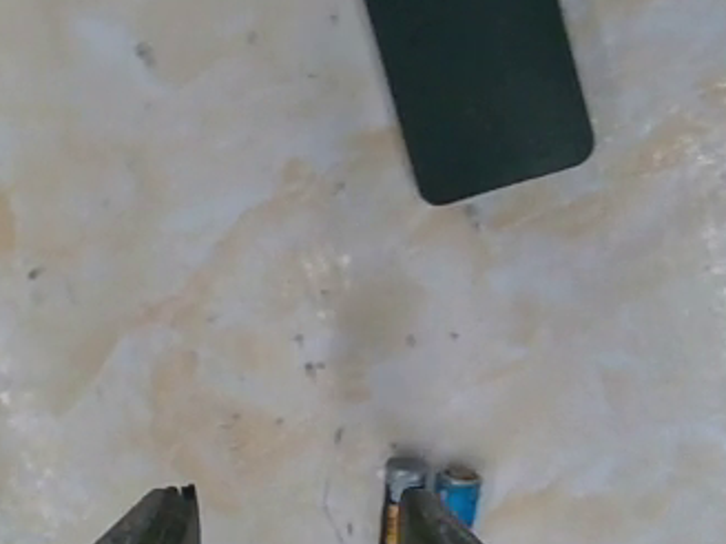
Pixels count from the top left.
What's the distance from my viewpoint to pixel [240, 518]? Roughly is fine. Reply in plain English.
Pixel [240, 518] has a depth from the camera of 23 cm.
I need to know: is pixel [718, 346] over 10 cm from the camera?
yes
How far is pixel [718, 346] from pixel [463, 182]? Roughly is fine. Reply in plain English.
Pixel [718, 346] and pixel [463, 182] sit about 7 cm from each other.
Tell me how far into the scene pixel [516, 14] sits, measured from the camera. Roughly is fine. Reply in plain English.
From the lens, pixel [516, 14] is about 20 cm away.
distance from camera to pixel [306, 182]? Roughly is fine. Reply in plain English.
From the viewpoint of this photo, pixel [306, 182] is 22 cm away.
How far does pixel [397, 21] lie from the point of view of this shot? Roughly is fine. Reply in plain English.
Looking through the camera, pixel [397, 21] is about 21 cm away.
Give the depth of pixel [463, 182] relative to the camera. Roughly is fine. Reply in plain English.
The camera depth at pixel [463, 182] is 21 cm.
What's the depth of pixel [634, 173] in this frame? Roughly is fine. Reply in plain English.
From the viewpoint of this photo, pixel [634, 173] is 21 cm away.
